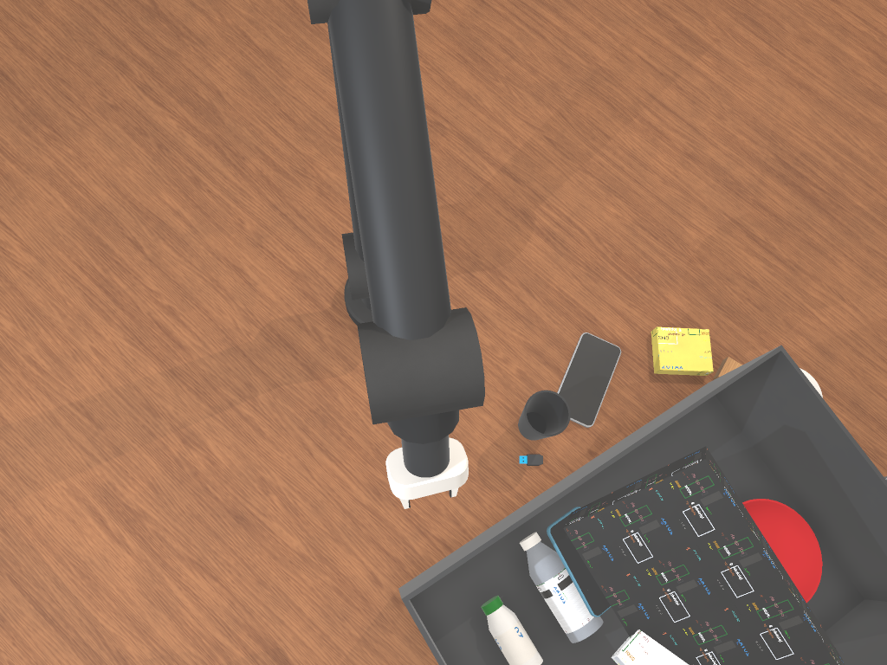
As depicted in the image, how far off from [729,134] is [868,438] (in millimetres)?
595

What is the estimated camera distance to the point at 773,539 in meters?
1.050

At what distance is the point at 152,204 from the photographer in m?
1.145

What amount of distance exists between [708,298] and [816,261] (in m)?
0.222

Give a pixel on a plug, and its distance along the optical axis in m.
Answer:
(531, 460), 1.054 m

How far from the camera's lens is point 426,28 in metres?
1.301

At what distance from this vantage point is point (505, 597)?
3.272ft

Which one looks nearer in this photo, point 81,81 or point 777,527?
point 777,527

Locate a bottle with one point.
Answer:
(559,590)

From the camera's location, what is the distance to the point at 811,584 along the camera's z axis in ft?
3.310

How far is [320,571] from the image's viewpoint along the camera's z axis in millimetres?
991

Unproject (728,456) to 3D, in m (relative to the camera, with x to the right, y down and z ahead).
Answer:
(0.459, 0.200, 1.088)

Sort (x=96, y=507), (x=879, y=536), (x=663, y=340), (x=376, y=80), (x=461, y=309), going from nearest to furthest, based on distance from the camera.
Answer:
(x=376, y=80)
(x=461, y=309)
(x=879, y=536)
(x=96, y=507)
(x=663, y=340)

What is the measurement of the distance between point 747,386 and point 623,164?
1.528 feet

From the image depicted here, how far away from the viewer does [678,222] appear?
3.986 feet

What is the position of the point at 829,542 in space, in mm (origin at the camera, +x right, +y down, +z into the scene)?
(594, 324, 1043)

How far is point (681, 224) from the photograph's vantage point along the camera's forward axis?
121.4cm

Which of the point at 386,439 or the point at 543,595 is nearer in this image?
the point at 543,595

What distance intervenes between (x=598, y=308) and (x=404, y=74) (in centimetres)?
67.8
